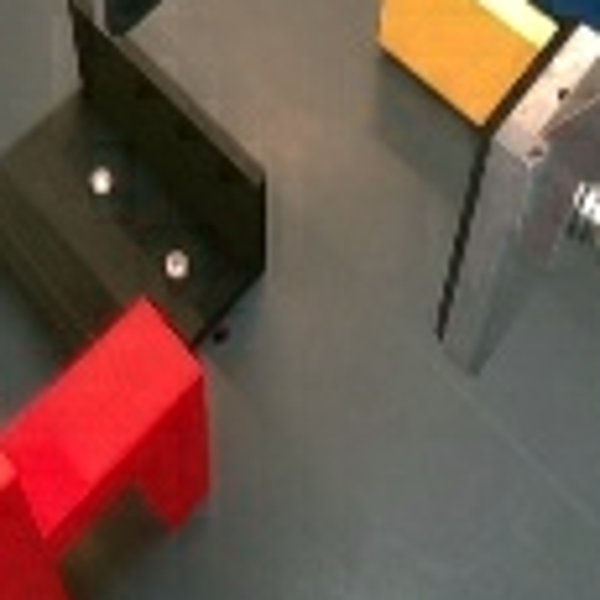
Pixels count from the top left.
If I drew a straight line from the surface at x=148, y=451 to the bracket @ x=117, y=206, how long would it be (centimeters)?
Approx. 13.0cm.
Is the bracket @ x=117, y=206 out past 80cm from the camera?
No.
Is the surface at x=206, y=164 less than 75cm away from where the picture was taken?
Yes.
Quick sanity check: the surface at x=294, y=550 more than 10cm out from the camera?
Yes.
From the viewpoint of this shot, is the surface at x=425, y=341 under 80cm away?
Yes.
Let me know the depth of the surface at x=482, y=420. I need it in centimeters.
Approx. 33.6cm.
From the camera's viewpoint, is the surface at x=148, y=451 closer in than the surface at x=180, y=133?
Yes.
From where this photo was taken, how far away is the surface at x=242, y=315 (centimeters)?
Approx. 35.2cm.
